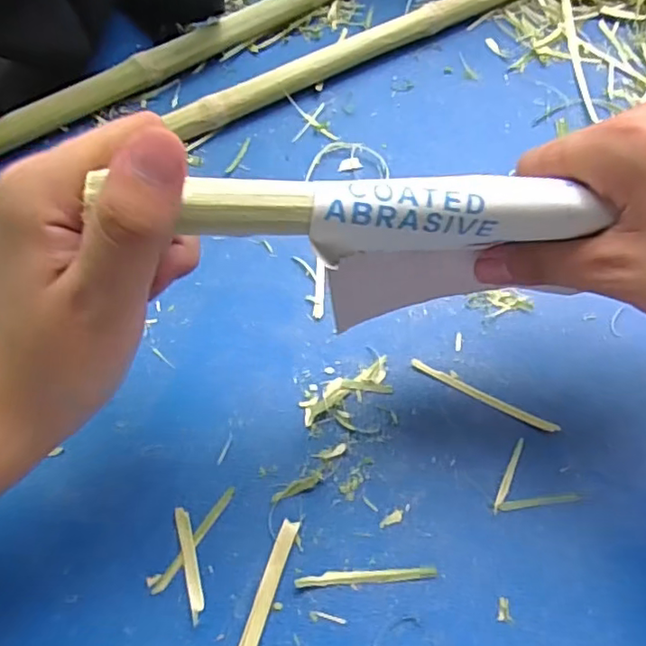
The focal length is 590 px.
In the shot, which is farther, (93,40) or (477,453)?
(93,40)

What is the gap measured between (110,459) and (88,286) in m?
0.138

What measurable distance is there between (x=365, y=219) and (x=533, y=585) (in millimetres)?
183

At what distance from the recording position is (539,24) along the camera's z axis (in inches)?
18.24

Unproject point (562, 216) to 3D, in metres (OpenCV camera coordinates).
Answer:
(0.092, -0.041, 0.225)

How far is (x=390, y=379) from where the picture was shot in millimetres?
315

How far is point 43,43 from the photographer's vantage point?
0.405 metres

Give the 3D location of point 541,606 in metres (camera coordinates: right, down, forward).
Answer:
(0.097, 0.126, 0.261)

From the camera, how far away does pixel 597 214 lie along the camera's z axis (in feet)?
0.745

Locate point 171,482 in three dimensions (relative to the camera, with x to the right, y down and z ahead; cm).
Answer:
(-7.3, 7.7, 28.8)

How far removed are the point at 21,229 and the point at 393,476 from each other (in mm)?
196

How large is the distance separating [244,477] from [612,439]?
0.612 feet

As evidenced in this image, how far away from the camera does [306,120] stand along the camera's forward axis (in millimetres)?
413

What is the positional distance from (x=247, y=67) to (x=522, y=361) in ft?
0.990

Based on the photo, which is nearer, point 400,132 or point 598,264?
point 598,264

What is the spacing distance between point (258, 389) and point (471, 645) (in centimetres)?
15.5

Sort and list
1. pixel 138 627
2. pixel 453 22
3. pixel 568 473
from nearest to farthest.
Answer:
pixel 138 627 < pixel 568 473 < pixel 453 22

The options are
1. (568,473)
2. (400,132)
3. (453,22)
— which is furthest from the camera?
(453,22)

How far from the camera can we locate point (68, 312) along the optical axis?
0.190m

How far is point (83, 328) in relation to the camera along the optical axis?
0.192 m

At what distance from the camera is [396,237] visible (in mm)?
238

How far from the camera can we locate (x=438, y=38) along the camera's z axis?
0.457 metres

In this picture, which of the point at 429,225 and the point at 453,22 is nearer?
the point at 429,225
